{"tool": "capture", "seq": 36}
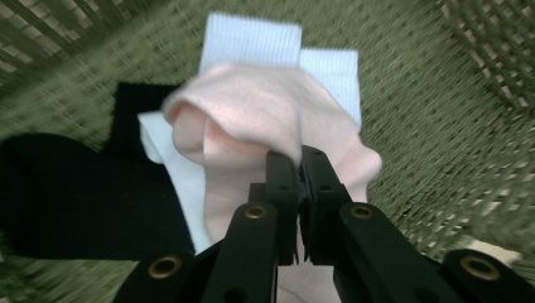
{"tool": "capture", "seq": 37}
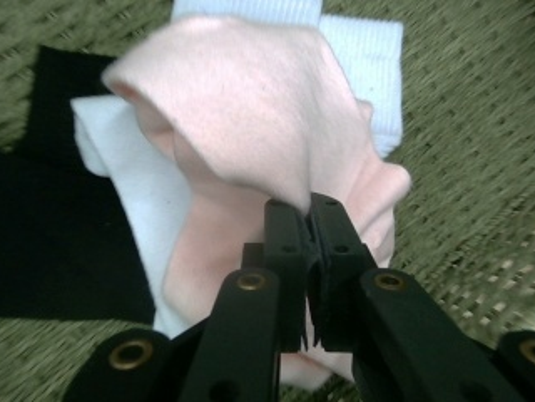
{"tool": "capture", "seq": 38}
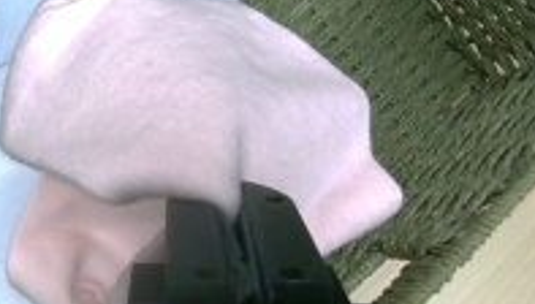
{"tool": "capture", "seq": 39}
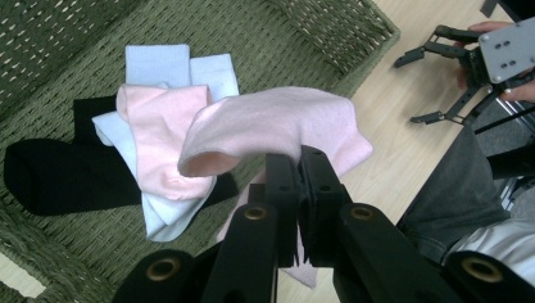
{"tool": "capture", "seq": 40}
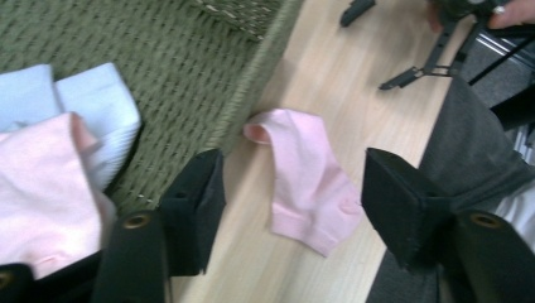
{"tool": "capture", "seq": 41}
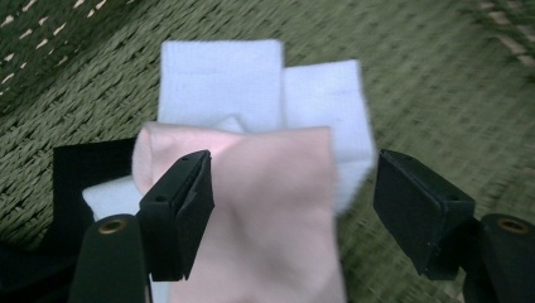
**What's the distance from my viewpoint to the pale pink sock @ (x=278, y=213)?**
11.6 centimetres

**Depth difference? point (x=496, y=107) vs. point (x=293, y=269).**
6.9 centimetres

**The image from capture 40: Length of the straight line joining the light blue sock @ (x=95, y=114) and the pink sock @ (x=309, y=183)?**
20.6 centimetres

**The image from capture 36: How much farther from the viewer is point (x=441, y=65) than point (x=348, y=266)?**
16.5 centimetres

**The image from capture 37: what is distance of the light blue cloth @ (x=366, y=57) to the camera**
18.9 centimetres

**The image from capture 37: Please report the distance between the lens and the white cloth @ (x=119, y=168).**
15.0 centimetres

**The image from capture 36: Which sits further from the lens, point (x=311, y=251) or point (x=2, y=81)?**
point (x=2, y=81)

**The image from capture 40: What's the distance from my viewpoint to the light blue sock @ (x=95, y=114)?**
23.6 centimetres

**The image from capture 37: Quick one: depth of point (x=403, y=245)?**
20.2 centimetres

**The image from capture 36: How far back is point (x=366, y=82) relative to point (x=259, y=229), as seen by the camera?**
15.8 centimetres

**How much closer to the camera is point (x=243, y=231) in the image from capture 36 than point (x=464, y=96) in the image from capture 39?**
29.0 centimetres

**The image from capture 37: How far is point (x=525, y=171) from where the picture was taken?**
22.0 centimetres

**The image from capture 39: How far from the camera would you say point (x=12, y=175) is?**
26.8 centimetres

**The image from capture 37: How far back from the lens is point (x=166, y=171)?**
15.1 centimetres

